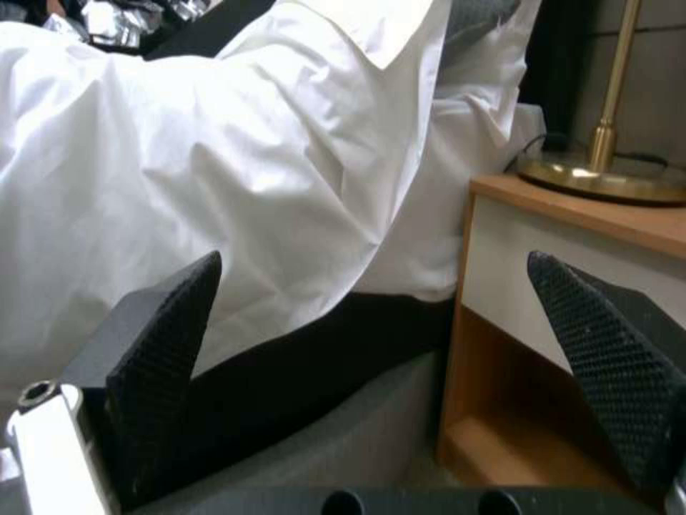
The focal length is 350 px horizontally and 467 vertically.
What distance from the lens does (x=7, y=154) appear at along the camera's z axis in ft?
0.741

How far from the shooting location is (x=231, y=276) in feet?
0.991

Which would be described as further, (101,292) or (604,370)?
(101,292)

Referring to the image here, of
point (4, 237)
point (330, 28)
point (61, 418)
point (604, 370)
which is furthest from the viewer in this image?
point (330, 28)

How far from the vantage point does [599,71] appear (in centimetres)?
71.6

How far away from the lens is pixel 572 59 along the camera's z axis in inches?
28.44

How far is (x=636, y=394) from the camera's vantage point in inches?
3.07

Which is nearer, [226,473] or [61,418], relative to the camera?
[61,418]

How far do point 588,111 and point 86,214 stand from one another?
89.6 cm

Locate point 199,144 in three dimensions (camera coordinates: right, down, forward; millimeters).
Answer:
(-115, -67, 274)

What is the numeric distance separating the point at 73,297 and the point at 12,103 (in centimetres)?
10.6

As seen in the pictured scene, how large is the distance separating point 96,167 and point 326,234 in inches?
7.38

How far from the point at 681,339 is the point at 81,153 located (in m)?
0.319

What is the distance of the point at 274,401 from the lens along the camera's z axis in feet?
1.437

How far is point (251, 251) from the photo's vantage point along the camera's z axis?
1.003ft

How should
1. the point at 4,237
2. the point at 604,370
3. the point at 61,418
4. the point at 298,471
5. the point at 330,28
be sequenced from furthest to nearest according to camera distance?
the point at 298,471, the point at 330,28, the point at 4,237, the point at 604,370, the point at 61,418

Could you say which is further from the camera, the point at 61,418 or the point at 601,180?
the point at 601,180

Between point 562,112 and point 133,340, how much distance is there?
0.891m

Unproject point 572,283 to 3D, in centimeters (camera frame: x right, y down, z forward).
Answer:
(6.5, 0.6, 9.8)

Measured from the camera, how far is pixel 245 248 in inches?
11.89

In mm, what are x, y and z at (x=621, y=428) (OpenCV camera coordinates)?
(67, 31, 82)

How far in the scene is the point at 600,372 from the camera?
0.290 ft

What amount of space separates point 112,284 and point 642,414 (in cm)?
30.1
